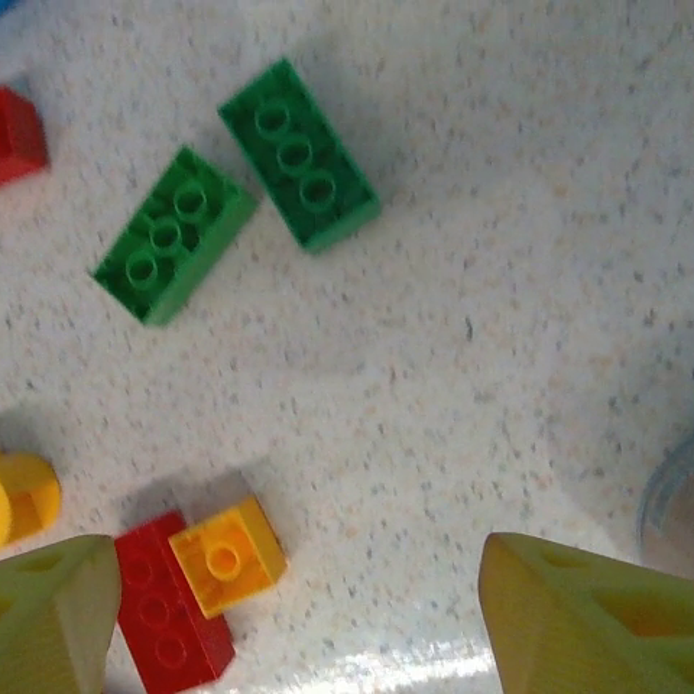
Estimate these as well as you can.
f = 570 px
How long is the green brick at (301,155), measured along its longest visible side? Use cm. 6.6
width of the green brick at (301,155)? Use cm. 3.1
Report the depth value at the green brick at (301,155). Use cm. 20.4
